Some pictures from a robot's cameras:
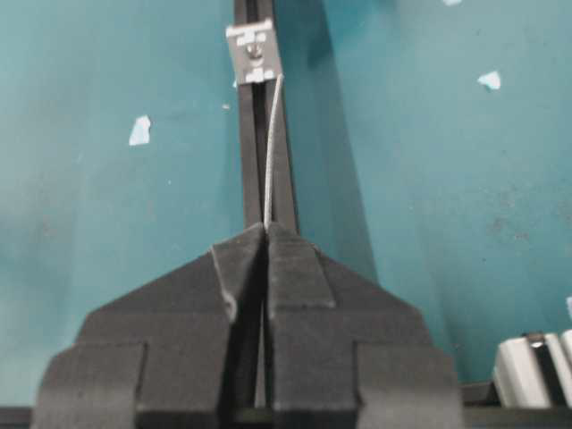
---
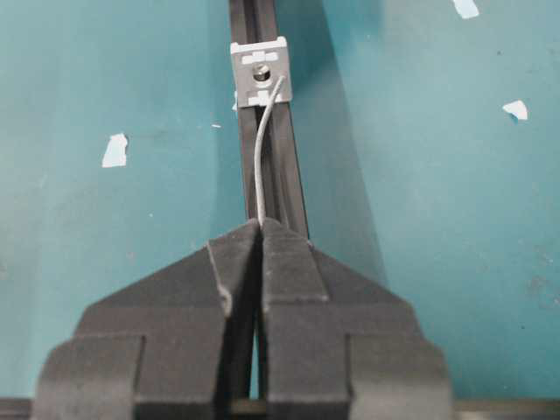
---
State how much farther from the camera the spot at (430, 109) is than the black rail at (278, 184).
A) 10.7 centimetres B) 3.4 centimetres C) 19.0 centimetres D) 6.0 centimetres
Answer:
D
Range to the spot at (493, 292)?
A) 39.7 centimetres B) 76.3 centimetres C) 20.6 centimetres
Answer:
C
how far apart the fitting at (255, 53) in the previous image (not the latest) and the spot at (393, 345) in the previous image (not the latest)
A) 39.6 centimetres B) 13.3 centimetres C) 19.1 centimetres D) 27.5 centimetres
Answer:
C
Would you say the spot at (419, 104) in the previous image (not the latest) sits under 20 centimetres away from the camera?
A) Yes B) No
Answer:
B
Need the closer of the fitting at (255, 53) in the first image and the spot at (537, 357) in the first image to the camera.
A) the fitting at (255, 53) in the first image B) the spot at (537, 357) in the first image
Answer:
B
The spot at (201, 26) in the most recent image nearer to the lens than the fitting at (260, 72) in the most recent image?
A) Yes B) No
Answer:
B
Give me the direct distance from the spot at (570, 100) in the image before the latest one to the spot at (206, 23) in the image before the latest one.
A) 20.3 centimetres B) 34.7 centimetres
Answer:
A
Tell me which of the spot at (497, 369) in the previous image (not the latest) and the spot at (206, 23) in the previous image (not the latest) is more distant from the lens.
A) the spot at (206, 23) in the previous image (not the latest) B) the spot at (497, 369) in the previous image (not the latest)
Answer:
A
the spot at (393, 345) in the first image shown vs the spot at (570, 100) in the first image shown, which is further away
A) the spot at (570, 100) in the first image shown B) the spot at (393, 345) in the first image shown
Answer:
A
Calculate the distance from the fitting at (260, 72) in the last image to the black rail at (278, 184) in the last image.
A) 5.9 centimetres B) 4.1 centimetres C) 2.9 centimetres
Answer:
B
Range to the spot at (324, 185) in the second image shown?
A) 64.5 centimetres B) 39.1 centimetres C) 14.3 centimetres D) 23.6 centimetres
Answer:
D
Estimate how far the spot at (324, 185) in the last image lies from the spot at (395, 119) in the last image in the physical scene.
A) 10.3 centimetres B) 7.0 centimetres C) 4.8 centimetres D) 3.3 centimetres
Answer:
C
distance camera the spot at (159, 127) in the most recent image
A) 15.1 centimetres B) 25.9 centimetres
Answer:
B
